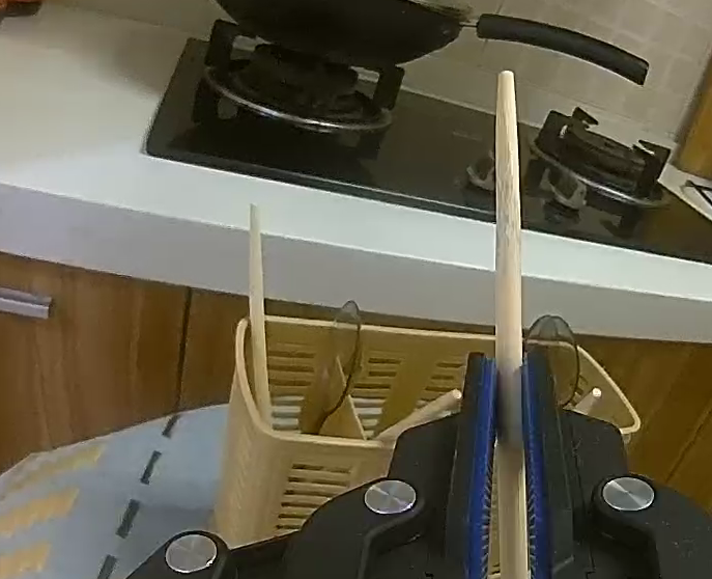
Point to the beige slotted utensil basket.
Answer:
(307, 432)

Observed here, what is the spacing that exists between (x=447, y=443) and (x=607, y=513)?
3.0 centimetres

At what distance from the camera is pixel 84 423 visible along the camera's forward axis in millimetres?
491

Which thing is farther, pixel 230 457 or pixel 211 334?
pixel 211 334

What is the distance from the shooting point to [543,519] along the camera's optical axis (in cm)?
7.7

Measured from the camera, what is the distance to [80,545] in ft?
0.995

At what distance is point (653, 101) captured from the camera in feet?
3.553

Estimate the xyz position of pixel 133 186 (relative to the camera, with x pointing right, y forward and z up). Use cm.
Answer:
(-15.6, 41.8, 6.6)

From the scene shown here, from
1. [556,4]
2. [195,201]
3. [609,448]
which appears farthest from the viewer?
[556,4]

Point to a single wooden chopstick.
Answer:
(509, 203)

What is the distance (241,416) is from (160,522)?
0.142 meters

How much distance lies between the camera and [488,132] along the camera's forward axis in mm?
827

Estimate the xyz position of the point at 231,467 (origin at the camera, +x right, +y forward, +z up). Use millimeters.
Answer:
(-57, 270, -78)

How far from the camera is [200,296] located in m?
0.441

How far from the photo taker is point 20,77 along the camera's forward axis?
522 mm

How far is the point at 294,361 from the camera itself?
11.48 inches

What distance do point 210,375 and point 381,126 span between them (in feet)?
1.127

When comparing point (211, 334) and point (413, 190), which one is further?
point (413, 190)

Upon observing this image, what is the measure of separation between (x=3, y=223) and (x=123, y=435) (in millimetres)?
156
